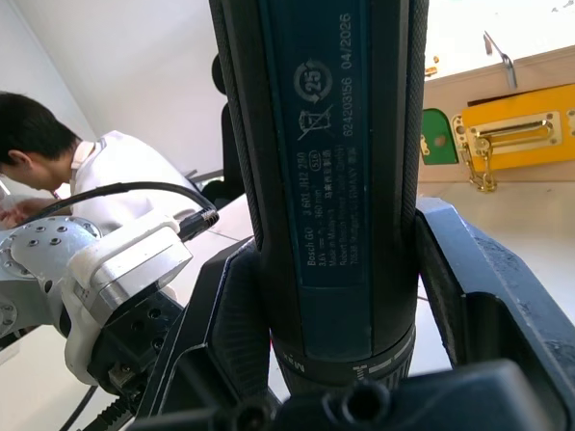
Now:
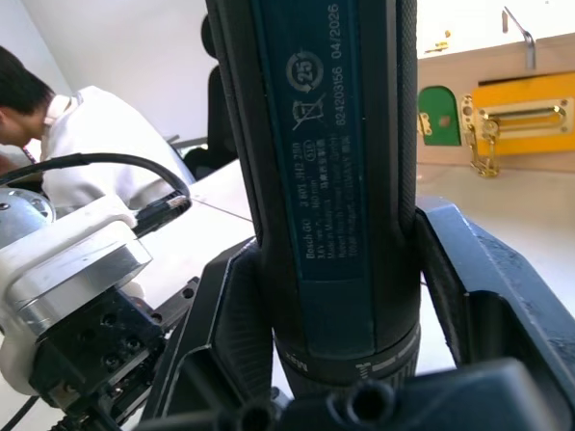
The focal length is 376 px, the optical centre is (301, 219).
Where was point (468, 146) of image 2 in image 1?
[465, 162]
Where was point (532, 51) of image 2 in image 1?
[511, 72]
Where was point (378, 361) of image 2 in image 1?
on the gripper
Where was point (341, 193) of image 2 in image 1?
moved
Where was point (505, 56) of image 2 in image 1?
[488, 77]
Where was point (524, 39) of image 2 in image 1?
[503, 61]
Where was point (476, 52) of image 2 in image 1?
[461, 75]
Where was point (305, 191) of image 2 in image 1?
moved
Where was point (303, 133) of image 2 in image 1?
moved
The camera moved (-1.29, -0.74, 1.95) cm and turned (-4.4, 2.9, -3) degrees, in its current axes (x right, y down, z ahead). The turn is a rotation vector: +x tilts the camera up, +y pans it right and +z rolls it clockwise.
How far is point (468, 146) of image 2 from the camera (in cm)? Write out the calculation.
Match in image 1: (465, 162)
Lens distortion: small
Without the rotation = (465, 162) rotated by (4.4, -2.9, 3) degrees = (448, 142)
Shift in x = 448 - 468 = -20 px
Pixels from centre = 448 - 301 = 147 px
Depth = (focal length × move right - pixels from centre × move ahead) / shift = (376 × (-1.29) - 147 × 1.95) / (-20) = (-485.04 - 286.65) / (-20) = -771.69 / (-20) = 38.6 cm
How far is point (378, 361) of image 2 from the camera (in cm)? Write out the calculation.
Match in image 1: it moves with the camera, so can't triangulate
Depth ≈ 8.2 cm
